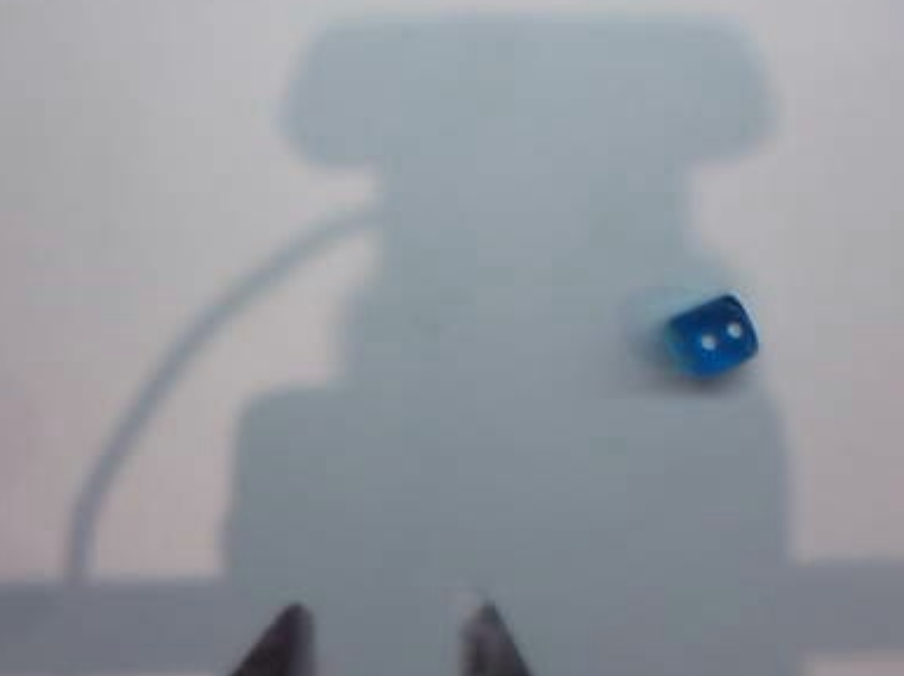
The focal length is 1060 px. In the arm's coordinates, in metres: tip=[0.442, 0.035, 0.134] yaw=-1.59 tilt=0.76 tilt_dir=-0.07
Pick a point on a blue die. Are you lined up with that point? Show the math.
Blue die: at (707, 339)
Spot straight below the gripper: (420, 512)
Offset right in the picture: about 0.046 m
Offset up in the picture: about 0.029 m
Picture right, in the arm's axes = (cos(yaw), sin(yaw)) = (cos(-1.59), sin(-1.59)) = (-0.019, -1.000)
Picture up, in the arm's axes = (-sin(yaw), cos(yaw)) = (1.000, -0.019)
Move = offset right * picture right + offset up * picture up = 0.046 * (-0.019, -1.000) + 0.029 * (1.000, -0.019) = (0.028, -0.047) m
New position = tip + move = (0.442, 0.035) + (0.028, -0.047) = (0.470, -0.012) m
Distance to move = sqrt(0.028^2 + (-0.047)^2) = 0.055 m
Lined up (within 0.02 m)? 0.055 >= 0.02, so no
